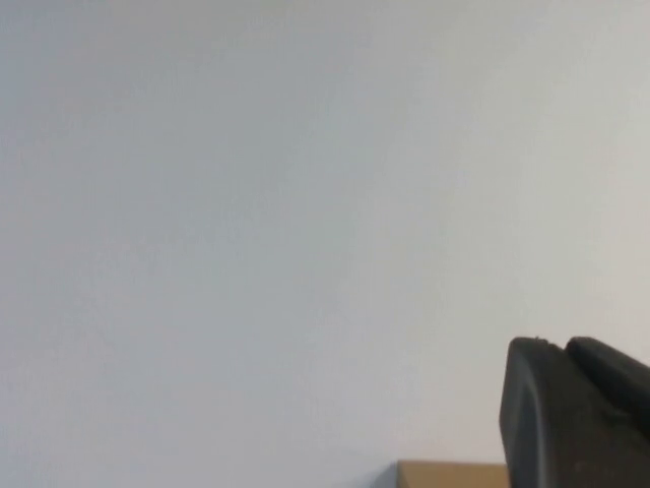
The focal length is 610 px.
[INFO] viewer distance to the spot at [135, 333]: 59.3 centimeters.
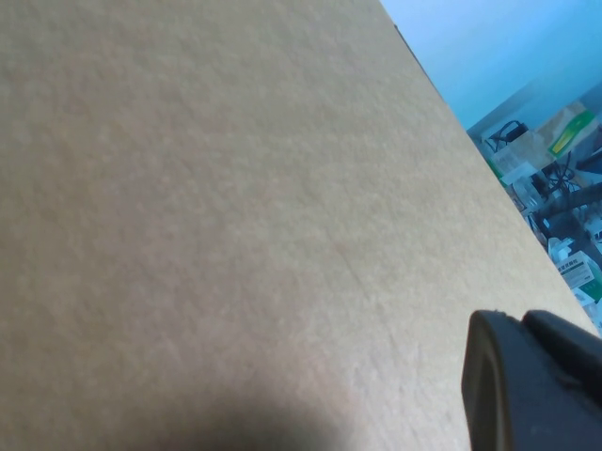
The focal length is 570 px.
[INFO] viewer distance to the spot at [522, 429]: 7.3 centimeters.
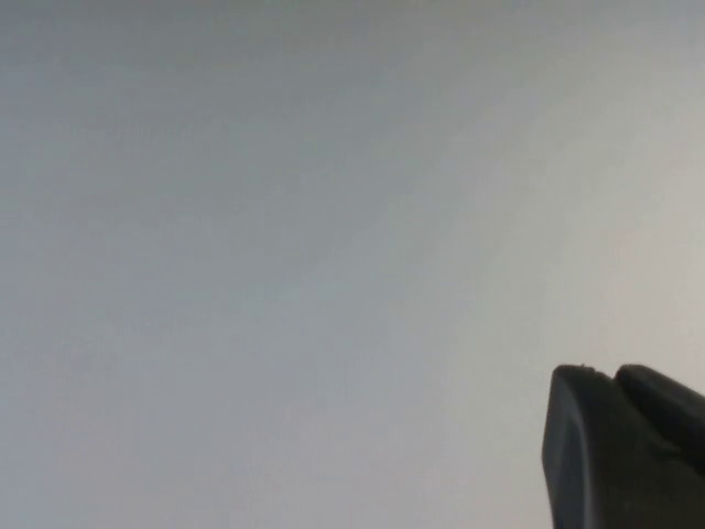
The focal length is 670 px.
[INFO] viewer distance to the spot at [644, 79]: 58.4 centimeters.
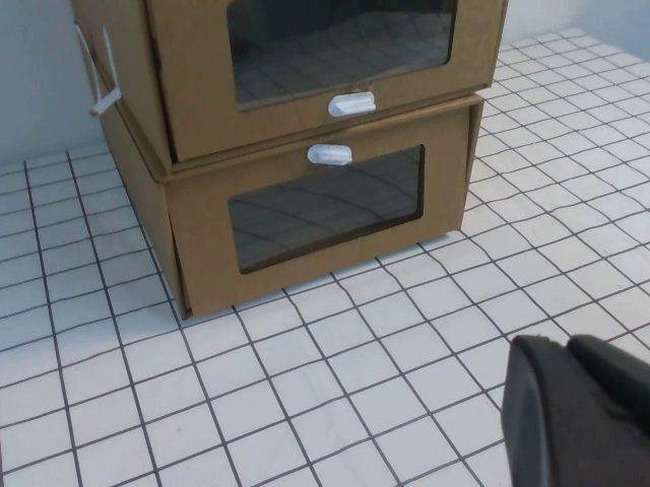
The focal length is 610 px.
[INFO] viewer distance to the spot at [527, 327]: 49.4 centimeters.
